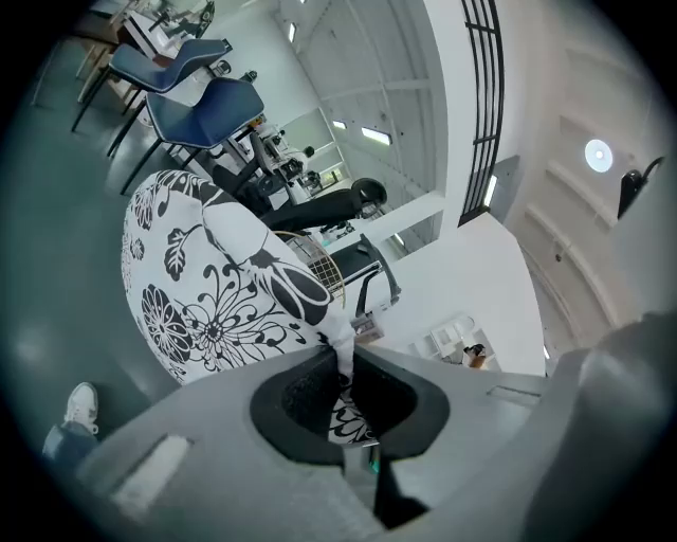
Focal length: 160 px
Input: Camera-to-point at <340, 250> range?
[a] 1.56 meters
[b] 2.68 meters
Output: a
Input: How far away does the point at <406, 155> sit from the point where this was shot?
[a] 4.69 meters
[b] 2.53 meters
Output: b
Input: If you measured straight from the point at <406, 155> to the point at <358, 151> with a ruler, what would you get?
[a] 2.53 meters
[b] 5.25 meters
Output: a
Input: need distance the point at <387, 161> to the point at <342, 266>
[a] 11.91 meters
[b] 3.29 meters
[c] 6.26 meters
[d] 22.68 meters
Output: b
